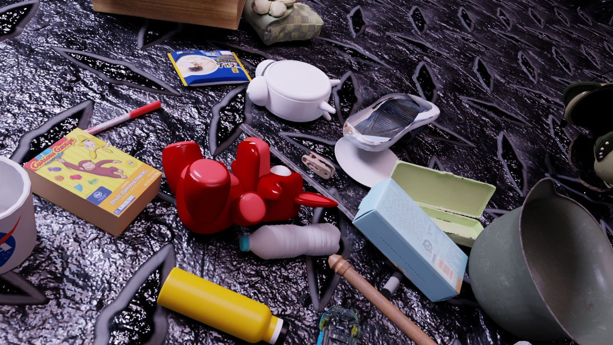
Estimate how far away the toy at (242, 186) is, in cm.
58.0
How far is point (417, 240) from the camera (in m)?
0.596
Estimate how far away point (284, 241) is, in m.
0.562
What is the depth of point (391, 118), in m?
0.815
